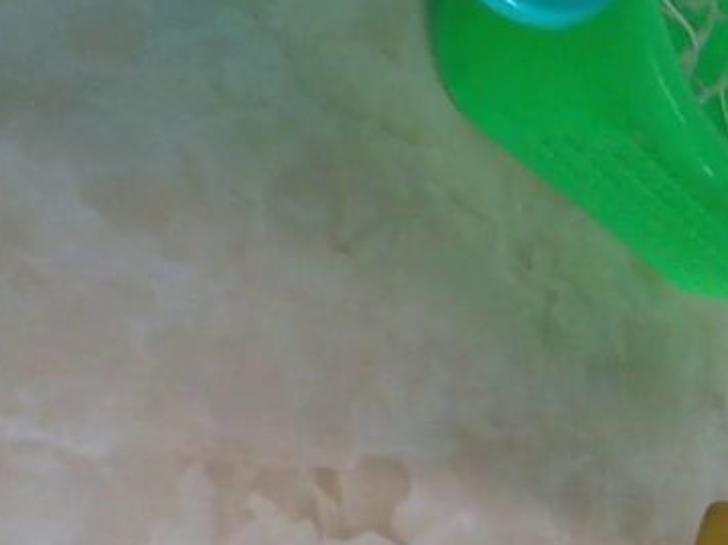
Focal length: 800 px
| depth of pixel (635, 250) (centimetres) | 33.2 |
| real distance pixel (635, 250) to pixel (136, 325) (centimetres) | 21.4 |
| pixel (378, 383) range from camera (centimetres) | 25.2 |
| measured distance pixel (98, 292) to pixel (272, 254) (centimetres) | 5.3 |
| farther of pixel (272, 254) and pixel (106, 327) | pixel (272, 254) |
